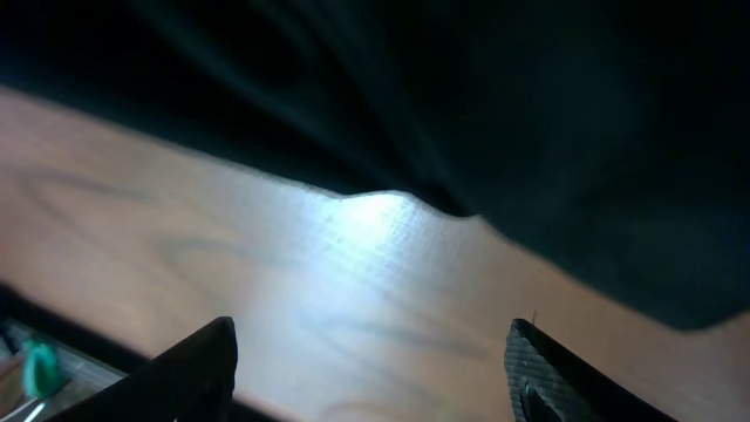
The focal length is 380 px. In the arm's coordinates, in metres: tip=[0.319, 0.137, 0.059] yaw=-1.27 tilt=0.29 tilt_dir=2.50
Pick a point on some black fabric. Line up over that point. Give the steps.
Black fabric: at (547, 113)
Going straight down, the gripper lands at: (415, 194)
Error right in the picture ≈ 0.041 m
Error up in the picture ≈ 0.040 m
Picture right, in the arm's axes = (cos(yaw), sin(yaw)) = (cos(-1.27), sin(-1.27)) = (0.296, -0.955)
Picture up, in the arm's axes = (-sin(yaw), cos(yaw)) = (0.955, 0.296)
Move = error right × picture right + error up × picture up = 0.041 × (0.296, -0.955) + 0.040 × (0.955, 0.296) = (0.050, -0.027) m
New position = tip + move = (0.319, 0.137) + (0.050, -0.027) = (0.369, 0.110) m
Distance to move = √(0.050² + (-0.027)²) = 0.057 m
Already lined up (within 0.02 m)? 0.057 ≥ 0.02, so no
